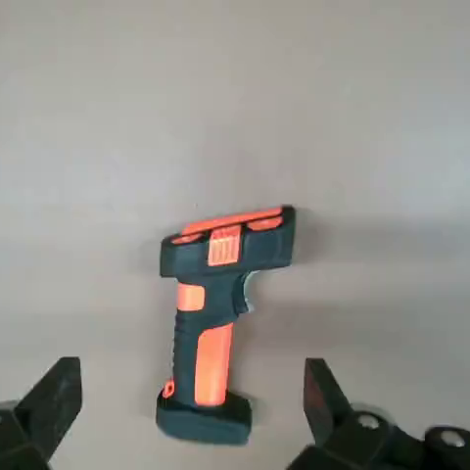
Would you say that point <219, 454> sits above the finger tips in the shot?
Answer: No.
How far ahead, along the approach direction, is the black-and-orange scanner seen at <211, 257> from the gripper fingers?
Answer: The black-and-orange scanner seen at <211, 257>: 11.7 cm.
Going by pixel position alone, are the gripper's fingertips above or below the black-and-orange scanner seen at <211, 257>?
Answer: The gripper's fingertips appear below the black-and-orange scanner seen at <211, 257> in the camera image.
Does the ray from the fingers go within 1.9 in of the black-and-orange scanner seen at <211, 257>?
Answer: yes
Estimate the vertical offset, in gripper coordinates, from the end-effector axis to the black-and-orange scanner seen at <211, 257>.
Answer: Move 2.4 cm up.
